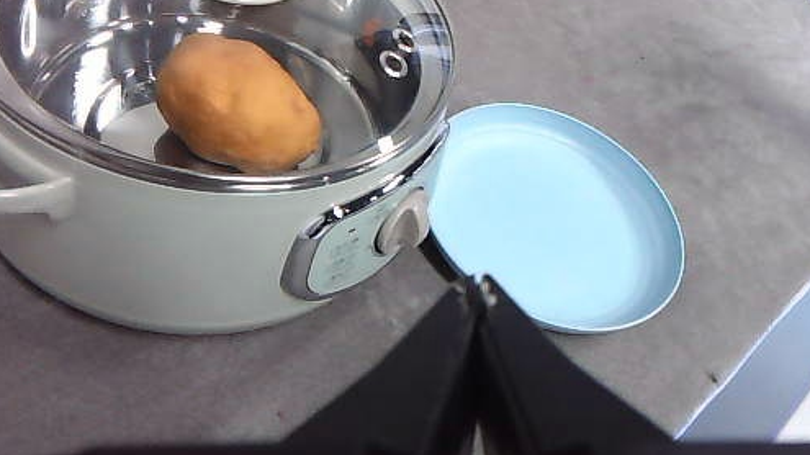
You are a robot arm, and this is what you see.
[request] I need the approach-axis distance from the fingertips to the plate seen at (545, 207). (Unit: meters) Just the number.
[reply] 0.374
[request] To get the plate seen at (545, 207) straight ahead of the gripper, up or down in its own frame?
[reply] down
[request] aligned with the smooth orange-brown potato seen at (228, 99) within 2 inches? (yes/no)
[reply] No.
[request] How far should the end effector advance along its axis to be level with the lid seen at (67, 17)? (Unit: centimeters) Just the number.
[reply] 29.2
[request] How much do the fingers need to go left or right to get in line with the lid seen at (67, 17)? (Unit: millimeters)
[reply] left 222
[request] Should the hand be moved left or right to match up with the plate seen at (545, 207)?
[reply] right
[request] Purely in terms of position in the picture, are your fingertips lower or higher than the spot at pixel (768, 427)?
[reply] Higher.
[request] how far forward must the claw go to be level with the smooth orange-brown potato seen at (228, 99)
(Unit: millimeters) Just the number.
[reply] 247
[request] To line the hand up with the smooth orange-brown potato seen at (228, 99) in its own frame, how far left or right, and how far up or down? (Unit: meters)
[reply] left 0.125; down 0.036
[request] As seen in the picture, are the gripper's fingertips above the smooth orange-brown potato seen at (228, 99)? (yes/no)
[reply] No.
